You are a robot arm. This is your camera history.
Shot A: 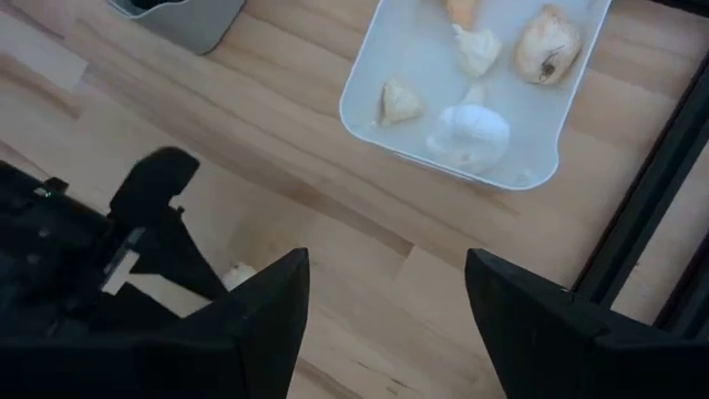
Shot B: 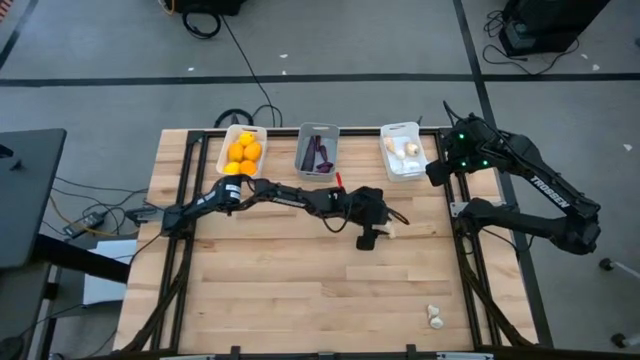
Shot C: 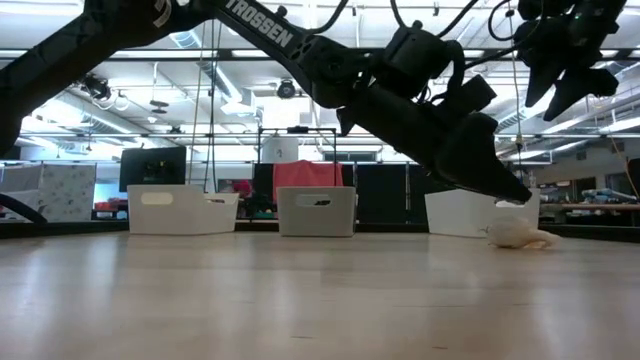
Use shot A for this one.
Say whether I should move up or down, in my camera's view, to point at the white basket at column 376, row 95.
up
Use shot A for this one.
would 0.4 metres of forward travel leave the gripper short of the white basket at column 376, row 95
no
